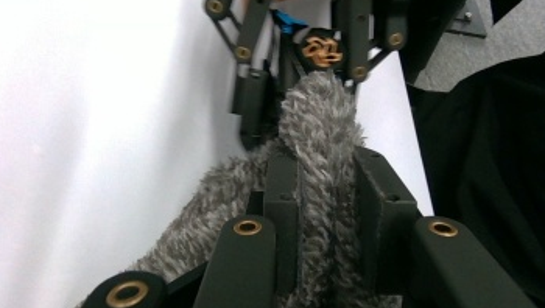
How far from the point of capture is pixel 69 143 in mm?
189

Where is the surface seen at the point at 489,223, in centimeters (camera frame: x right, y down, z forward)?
(17.7, 5.6, 26.3)

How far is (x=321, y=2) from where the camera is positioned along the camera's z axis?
26.1 cm

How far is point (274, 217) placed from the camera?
0.073 m

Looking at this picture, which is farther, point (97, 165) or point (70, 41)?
point (70, 41)

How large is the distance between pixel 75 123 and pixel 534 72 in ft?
1.346

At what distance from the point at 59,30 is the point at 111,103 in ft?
0.211

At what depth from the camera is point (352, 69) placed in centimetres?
15.3

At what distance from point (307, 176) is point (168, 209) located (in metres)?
0.114

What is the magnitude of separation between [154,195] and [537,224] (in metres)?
0.279

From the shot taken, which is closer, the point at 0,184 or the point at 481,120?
the point at 0,184

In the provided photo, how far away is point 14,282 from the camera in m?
0.159

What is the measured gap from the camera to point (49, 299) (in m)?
0.158

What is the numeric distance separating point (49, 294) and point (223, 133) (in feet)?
0.374

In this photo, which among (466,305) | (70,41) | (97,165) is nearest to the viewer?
(466,305)

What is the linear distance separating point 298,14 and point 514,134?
0.223 m

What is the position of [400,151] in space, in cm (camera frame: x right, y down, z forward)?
(8.4, -0.2, 21.5)

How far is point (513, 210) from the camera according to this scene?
25.9 cm

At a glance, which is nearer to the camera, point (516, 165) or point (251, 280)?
point (251, 280)

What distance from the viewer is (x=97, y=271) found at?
0.165 m

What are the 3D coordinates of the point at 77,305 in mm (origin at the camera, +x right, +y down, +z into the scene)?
(-88, 68, 158)

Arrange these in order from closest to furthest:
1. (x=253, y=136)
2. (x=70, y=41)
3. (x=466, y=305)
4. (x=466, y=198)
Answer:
1. (x=466, y=305)
2. (x=253, y=136)
3. (x=70, y=41)
4. (x=466, y=198)

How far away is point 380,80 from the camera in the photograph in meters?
0.238
